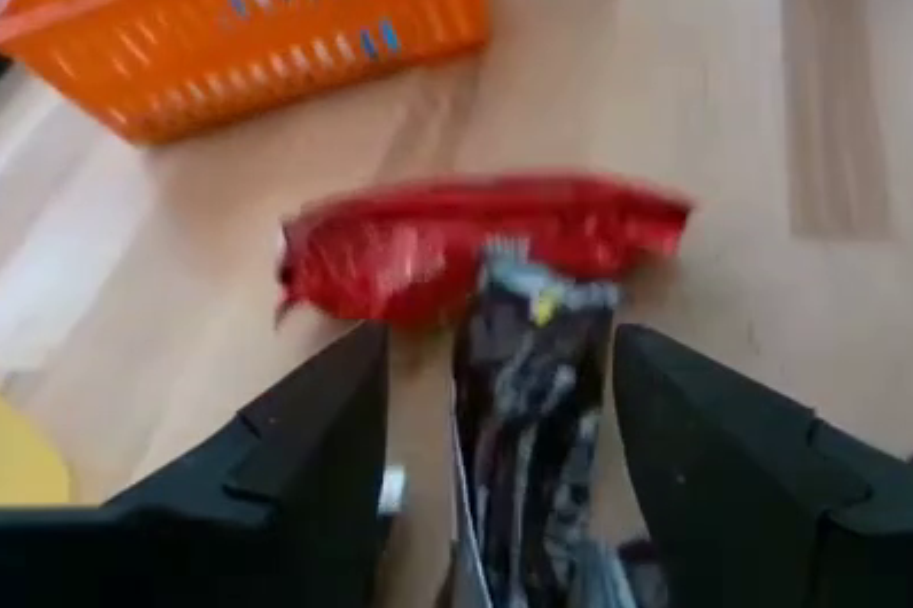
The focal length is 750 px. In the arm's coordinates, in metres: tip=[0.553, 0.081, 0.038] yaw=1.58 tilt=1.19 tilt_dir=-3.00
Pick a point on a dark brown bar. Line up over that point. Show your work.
Dark brown bar: pixel (524, 414)
Where the gripper would land: (529, 415)
Gap right in the picture ≈ -0.001 m
Gap up in the picture ≈ 0.000 m
Picture right, in the arm's axes = (cos(yaw), sin(yaw)) = (cos(1.58), sin(1.58)) = (-0.009, 1.000)
Picture up, in the arm's axes = (-sin(yaw), cos(yaw)) = (-1.000, -0.009)
Move = gap right × picture right + gap up × picture up = -0.001 × (-0.009, 1.000) + 0.000 × (-1.000, -0.009) = (0.000, -0.001) m
Goal = tip + move = (0.553, 0.081) + (0.000, -0.001) = (0.553, 0.080) m
Distance to move = √(0.000² + (-0.001)²) = 0.001 m
Lined up already (within 0.02 m)? 0.001 < 0.02, so yes
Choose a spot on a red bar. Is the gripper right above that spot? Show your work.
Red bar: pixel (475, 242)
Where the gripper would land: (529, 415)
Gap right in the picture ≈ -0.007 m
Gap up in the picture ≈ 0.037 m
Picture right, in the arm's axes = (cos(yaw), sin(yaw)) = (cos(1.58), sin(1.58)) = (-0.009, 1.000)
Picture up, in the arm's axes = (-sin(yaw), cos(yaw)) = (-1.000, -0.009)
Move = gap right × picture right + gap up × picture up = -0.007 × (-0.009, 1.000) + 0.037 × (-1.000, -0.009) = (-0.037, -0.007) m
Goal = tip + move = (0.553, 0.081) + (-0.037, -0.007) = (0.516, 0.074) m
Distance to move = √((-0.037)² + (-0.007)²) = 0.038 m
Lined up (within 0.02 m)? 0.038 ≥ 0.02, so no
